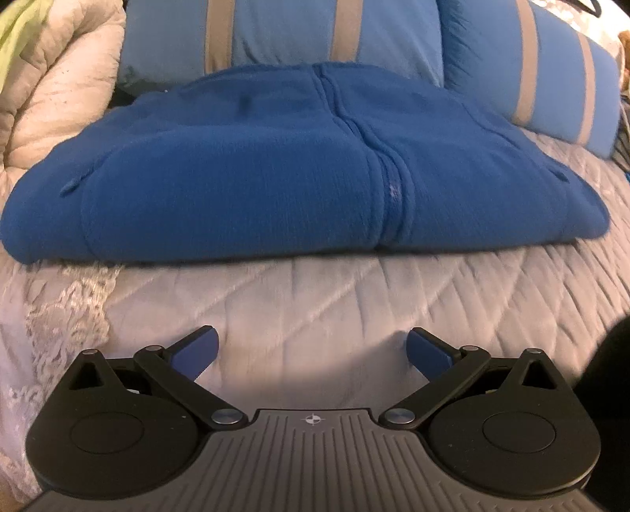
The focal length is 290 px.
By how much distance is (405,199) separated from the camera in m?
0.15

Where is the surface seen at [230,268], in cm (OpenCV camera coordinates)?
(-5.0, 0.7, 16.8)

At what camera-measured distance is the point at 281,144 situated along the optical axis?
0.14 metres

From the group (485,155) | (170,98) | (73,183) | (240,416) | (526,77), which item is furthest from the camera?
(526,77)

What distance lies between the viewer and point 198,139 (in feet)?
0.46

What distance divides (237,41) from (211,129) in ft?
1.06

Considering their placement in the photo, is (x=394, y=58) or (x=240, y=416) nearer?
(x=240, y=416)

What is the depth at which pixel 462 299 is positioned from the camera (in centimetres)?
15.5

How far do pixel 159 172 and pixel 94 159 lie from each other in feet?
0.20

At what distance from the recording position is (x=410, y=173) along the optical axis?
5.84 inches

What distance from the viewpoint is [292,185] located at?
0.460 feet

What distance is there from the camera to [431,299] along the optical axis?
156 mm

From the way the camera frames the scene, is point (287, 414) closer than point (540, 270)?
Yes

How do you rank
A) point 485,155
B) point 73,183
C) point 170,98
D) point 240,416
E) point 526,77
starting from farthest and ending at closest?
point 526,77, point 170,98, point 485,155, point 73,183, point 240,416

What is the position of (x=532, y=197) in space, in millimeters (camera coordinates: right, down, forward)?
(153, -42, 159)

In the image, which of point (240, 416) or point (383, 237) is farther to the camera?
point (383, 237)

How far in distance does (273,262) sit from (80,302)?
0.13 m

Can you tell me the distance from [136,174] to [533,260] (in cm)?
27.0

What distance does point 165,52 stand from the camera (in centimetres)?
32.2

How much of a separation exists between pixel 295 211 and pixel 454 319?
0.343ft

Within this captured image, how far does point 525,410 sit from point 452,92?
1.347 feet

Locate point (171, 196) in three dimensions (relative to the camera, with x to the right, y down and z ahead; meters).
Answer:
(-0.072, -0.030, 0.131)

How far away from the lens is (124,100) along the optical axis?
0.38 metres
